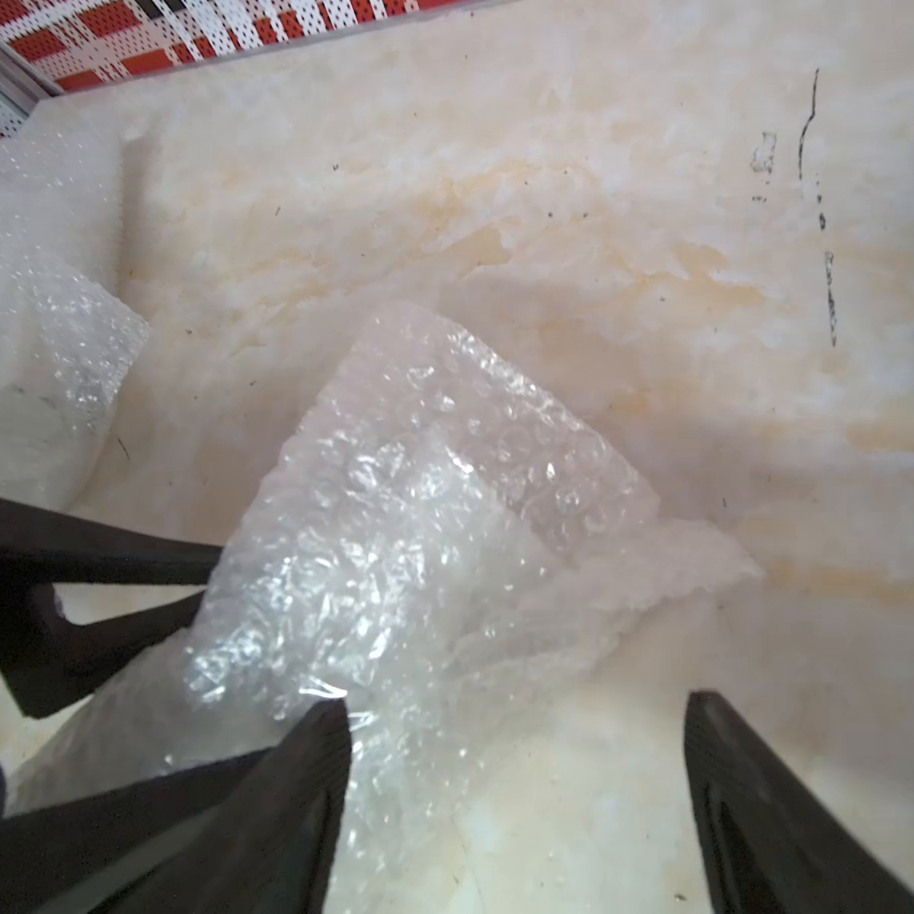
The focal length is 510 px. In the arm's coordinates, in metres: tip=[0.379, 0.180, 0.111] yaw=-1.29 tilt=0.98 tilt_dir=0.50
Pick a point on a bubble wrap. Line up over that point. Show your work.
Bubble wrap: pixel (395, 554)
Where the gripper would land: (598, 738)
Gap right in the picture ≈ -0.038 m
Gap up in the picture ≈ 0.040 m
Picture right, in the arm's axes = (cos(yaw), sin(yaw)) = (cos(-1.29), sin(-1.29)) = (0.277, -0.961)
Picture up, in the arm's axes = (-sin(yaw), cos(yaw)) = (0.961, 0.277)
Move = gap right × picture right + gap up × picture up = -0.038 × (0.277, -0.961) + 0.040 × (0.961, 0.277) = (0.028, 0.048) m
Target = tip + move = (0.379, 0.180) + (0.028, 0.048) = (0.407, 0.228) m
Distance to move = √(0.028² + 0.048²) = 0.056 m
Lined up before moving (within 0.02 m)? 0.056 ≥ 0.02, so no
